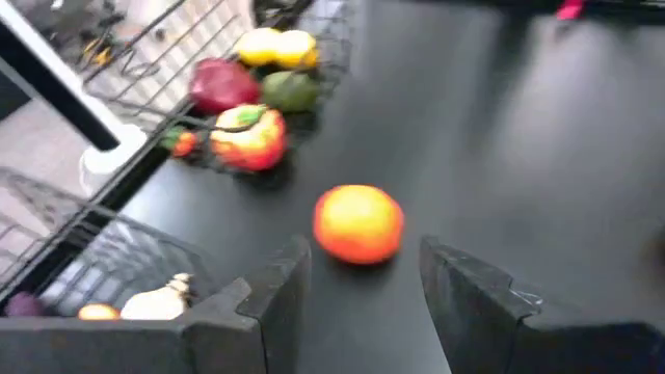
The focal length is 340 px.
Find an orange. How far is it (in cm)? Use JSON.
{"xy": [357, 222], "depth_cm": 27.7}
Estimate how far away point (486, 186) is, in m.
0.355
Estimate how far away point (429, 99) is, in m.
0.440
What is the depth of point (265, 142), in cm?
36.9
